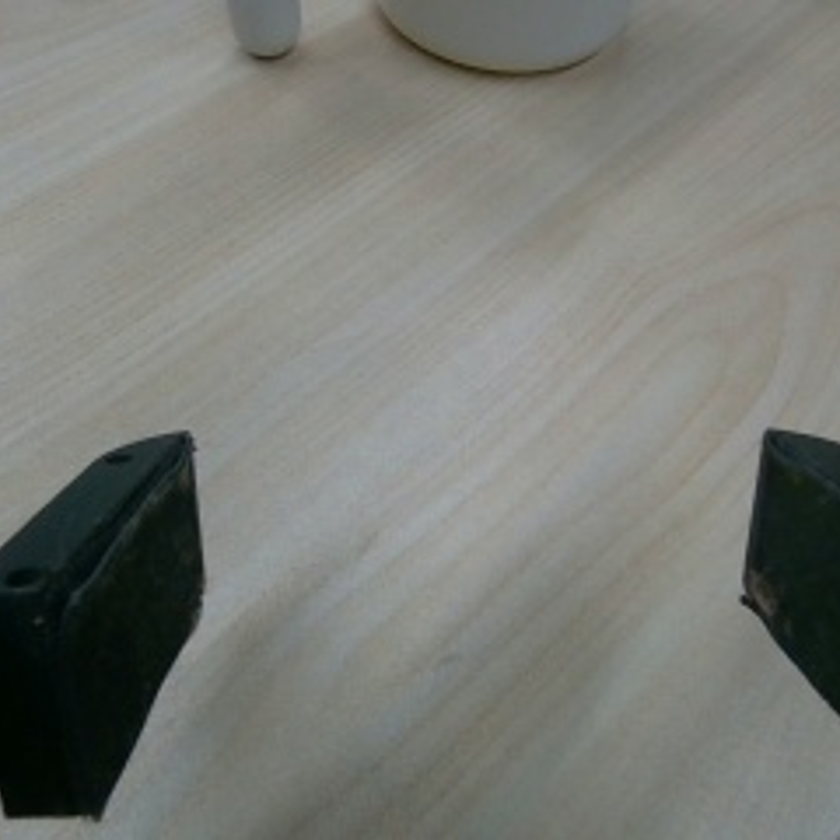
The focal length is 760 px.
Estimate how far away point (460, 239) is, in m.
0.17
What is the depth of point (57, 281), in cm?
15.4
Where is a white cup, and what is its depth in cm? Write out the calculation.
Location: (512, 36)
Edge pixels: (407, 36), (614, 36)
Size in the image = 614 − 407 = 207 px
Actual size ≈ 5.2 cm
Distance from the camera = focal length × actual size / size in the image = 760 × 5.2 / 207 = 19.1 cm
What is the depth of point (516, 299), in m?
0.16
